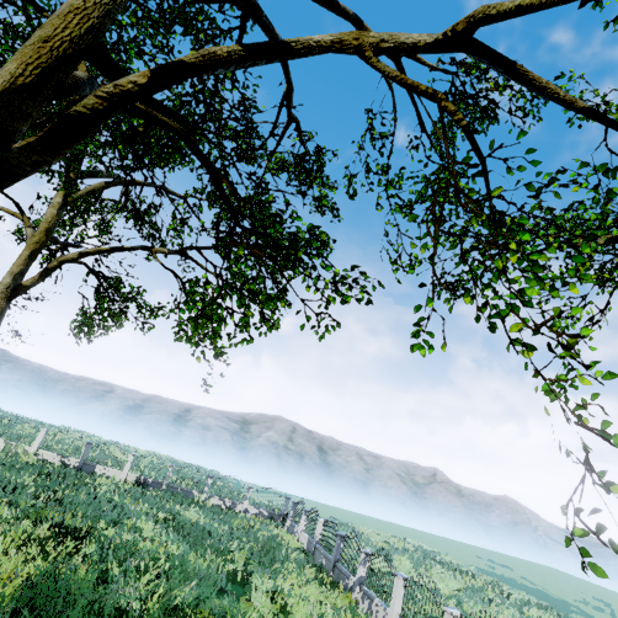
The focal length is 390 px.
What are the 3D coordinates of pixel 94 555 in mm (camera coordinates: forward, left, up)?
(13426, 7228, -8393)

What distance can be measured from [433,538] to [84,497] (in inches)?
2302

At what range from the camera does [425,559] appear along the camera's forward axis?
32699mm

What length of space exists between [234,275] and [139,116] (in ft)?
14.1

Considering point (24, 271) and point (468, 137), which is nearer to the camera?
point (468, 137)

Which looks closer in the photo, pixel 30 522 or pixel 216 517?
pixel 30 522

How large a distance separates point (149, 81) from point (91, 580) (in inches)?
491

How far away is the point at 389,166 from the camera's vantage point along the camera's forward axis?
15442 millimetres

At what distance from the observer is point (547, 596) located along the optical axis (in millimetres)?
36693

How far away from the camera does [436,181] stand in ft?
54.0

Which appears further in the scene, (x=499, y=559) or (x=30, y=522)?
(x=499, y=559)

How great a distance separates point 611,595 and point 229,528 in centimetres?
6463

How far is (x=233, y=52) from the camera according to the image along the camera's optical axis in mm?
6501

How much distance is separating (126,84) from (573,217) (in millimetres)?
22604

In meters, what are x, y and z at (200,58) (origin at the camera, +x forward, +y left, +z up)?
(6.53, 1.72, 3.99)

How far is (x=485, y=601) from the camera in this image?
77.2ft

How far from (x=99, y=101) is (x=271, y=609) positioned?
16.0m

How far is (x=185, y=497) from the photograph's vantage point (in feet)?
97.3

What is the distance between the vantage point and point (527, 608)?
24.9 metres

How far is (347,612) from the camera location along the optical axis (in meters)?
15.7

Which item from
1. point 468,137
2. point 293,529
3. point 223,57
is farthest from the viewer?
point 293,529

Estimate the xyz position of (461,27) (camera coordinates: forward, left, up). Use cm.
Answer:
(597, -231, 422)

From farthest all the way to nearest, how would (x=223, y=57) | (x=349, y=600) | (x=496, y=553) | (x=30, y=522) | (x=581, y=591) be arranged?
(x=496, y=553) → (x=581, y=591) → (x=349, y=600) → (x=30, y=522) → (x=223, y=57)
